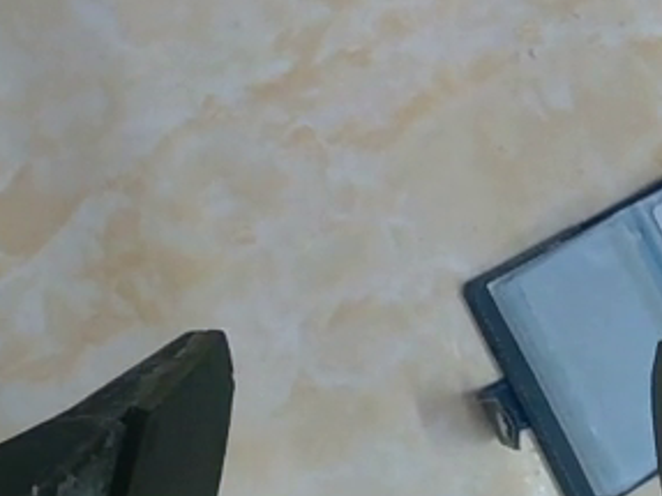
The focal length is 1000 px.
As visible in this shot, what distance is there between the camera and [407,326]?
38.6 cm

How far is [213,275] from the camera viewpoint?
0.375 m

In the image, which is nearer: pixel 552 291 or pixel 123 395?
pixel 123 395

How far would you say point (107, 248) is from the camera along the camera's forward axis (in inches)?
14.54

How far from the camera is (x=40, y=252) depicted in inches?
14.37

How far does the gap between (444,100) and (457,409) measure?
0.124 meters

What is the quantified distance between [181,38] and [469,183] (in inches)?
4.94

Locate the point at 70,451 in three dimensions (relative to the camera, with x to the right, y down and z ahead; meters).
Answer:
(-0.025, 0.020, 0.099)

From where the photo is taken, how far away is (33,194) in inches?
14.47

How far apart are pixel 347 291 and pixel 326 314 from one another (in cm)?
1.2

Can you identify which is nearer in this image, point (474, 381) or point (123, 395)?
point (123, 395)

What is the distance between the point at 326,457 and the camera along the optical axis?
37.3cm

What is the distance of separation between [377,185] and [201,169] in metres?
0.067

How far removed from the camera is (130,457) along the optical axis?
106 millimetres

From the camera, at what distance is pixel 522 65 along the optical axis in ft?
1.351

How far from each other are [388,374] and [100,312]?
10.8 cm

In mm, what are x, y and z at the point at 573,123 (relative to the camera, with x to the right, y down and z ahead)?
(102, -53, 412)

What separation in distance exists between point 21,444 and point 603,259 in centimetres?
32.3

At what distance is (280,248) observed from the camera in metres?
0.381

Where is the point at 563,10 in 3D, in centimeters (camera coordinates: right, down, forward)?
(10.0, -10.2, 42.0)
